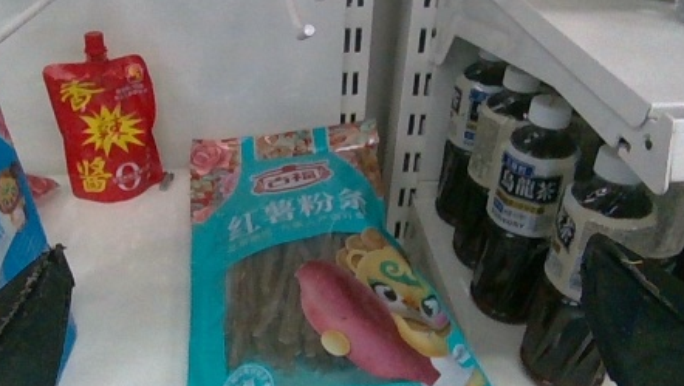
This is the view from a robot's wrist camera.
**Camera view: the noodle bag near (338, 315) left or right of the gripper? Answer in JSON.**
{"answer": "right"}

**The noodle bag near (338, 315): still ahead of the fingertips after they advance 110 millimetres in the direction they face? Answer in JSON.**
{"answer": true}

